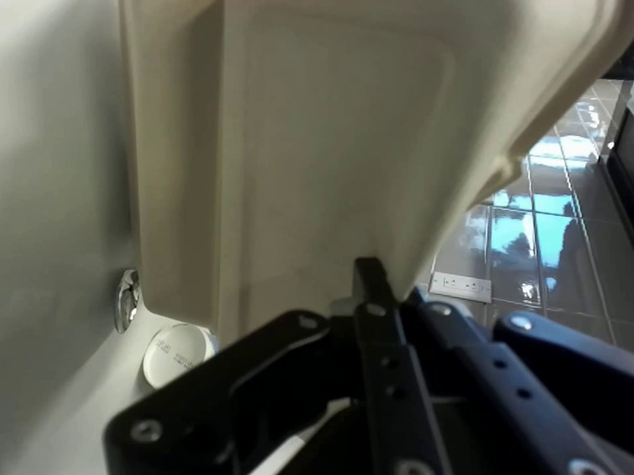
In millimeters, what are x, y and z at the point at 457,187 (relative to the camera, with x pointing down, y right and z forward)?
(-14, 39, 138)

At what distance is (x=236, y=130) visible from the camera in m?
0.17

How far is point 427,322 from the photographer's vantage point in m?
0.12

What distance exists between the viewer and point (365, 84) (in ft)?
0.47

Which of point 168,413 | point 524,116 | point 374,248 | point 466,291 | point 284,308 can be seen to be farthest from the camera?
point 466,291

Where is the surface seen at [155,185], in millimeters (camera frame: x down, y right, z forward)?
(-23, -70, 205)

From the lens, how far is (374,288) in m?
0.14

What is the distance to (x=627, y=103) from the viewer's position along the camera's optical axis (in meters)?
1.59

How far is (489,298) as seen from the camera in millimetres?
998

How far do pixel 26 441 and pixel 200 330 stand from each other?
15.8cm

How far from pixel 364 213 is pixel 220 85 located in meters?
0.07

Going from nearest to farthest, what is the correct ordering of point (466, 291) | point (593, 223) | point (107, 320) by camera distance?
1. point (107, 320)
2. point (466, 291)
3. point (593, 223)

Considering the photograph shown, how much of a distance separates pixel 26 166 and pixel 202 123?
138 millimetres

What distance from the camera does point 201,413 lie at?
88 millimetres

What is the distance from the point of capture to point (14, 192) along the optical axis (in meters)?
0.26

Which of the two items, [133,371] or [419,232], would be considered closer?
[419,232]

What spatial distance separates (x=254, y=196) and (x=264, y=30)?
0.06m

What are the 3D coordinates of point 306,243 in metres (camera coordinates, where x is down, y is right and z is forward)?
(0.002, -0.004, 0.173)

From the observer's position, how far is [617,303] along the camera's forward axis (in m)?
1.12

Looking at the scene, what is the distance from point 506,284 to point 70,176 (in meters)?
0.97

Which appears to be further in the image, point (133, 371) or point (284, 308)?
point (133, 371)

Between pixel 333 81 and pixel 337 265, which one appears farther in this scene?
pixel 337 265

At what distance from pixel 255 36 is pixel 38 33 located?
0.17 meters
